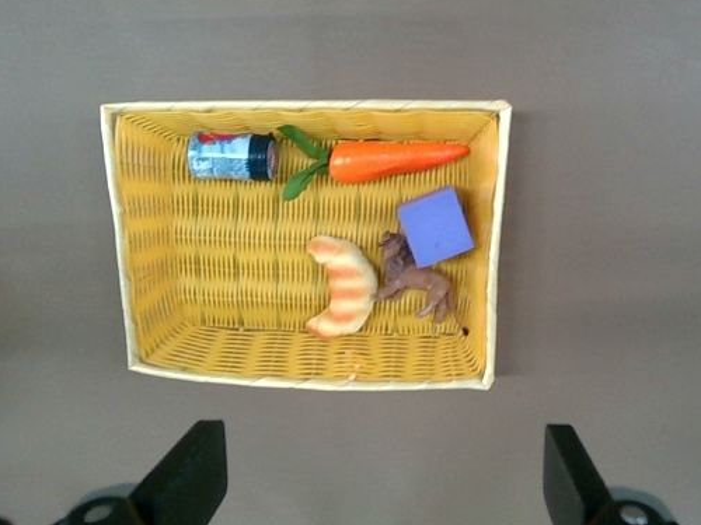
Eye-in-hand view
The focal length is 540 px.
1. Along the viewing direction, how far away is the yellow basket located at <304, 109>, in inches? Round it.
20
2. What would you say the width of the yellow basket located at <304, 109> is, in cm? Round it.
39
